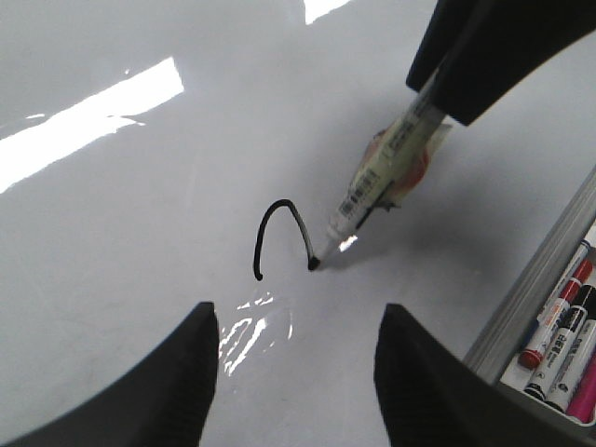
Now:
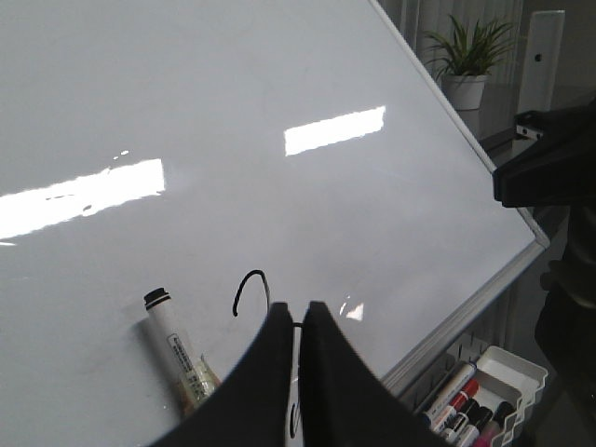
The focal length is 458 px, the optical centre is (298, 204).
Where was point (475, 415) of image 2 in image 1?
[594, 306]
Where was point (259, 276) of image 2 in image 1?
[285, 208]
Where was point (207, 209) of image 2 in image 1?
[181, 116]
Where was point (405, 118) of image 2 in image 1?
out of view
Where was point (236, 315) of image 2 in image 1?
[260, 278]
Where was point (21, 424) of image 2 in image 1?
out of view
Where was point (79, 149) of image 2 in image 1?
out of view
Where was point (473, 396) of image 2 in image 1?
[586, 280]
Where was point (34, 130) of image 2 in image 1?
out of view
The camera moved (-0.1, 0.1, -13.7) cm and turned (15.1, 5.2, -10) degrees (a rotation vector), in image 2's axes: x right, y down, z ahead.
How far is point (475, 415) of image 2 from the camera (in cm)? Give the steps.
In image 1: (594, 306)
Lens distortion: small
Corrected for the turn = (594, 306) rotated by (-15.1, -5.2, 10) degrees = (534, 486)
Shift in y = 486 - 415 = 71 px
Pixels from centre = 486 - 204 = 282 px
Depth = (focal length * move down - pixels from centre * move ahead) / shift = (458 * 0.1 - 282 * (-13.7)) / 71 = (45.8 - (-3863.4)) / 71 = 3909.2 / 71 = 55.1 cm
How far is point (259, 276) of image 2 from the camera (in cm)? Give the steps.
In image 1: (285, 208)
Lens distortion: small
Corrected for the turn = (285, 208) rotated by (-15.1, -5.2, 10) degrees = (230, 326)
Shift in y = 326 - 276 = 50 px
Pixels from centre = 326 - 204 = 122 px
Depth = (focal length * move down - pixels from centre * move ahead) / shift = (458 * 0.1 - 122 * (-13.7)) / 50 = (45.8 - (-1671.4)) / 50 = 1717.2 / 50 = 34.3 cm
